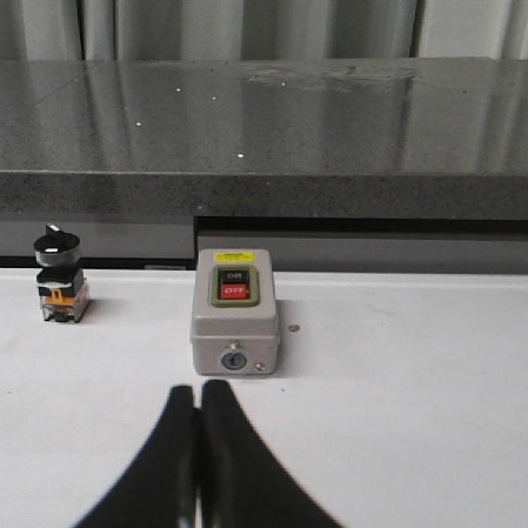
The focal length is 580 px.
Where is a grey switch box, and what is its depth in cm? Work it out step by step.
Location: (234, 335)
Endpoints: (192, 312), (276, 312)
Apparent span = 276 - 192 = 84 px
True span ≈ 5.5 cm
Distance from the camera = focal length × true span / apparent span = 580 × 5.5 / 84 = 38.0 cm
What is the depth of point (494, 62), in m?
0.891
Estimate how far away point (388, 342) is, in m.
0.424
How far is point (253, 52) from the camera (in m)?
1.056
